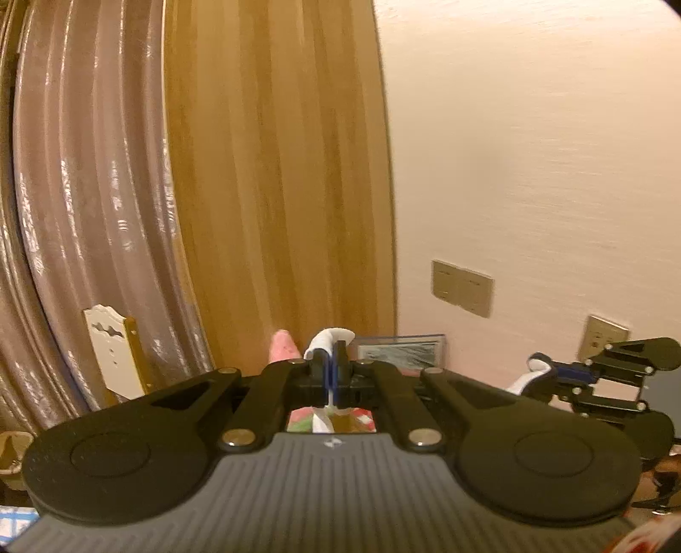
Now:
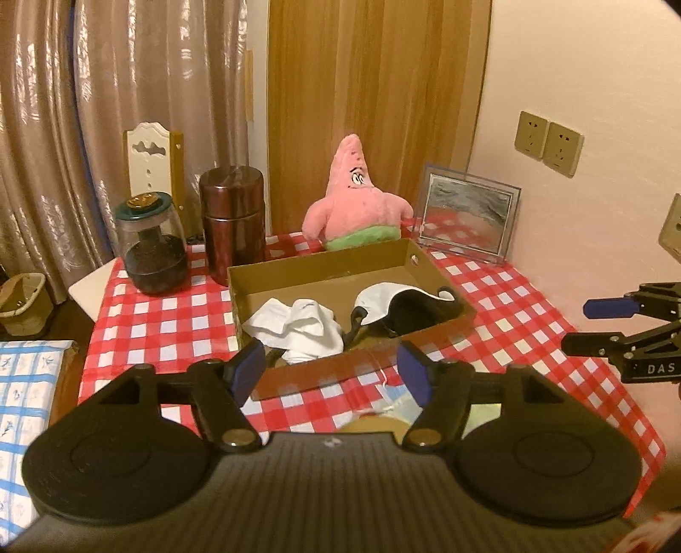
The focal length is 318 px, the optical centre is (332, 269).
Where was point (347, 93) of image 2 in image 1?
[268, 294]
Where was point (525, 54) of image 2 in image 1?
[427, 201]
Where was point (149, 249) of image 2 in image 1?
hidden
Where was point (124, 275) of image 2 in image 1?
hidden
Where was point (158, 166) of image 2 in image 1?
[119, 347]
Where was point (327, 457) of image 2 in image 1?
on the gripper
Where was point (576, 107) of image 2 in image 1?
[482, 251]
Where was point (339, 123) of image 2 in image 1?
[267, 322]
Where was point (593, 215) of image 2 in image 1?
[513, 349]
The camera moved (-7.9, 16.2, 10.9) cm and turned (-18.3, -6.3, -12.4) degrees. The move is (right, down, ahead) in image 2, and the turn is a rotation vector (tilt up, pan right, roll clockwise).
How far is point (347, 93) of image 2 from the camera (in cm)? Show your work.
In image 1: (268, 294)
Lens distortion: too large to triangulate
Depth by eye ~ 55.1 cm
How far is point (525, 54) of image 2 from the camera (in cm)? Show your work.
In image 1: (427, 201)
Lens distortion: too large to triangulate
Depth by eye ~ 45.9 cm
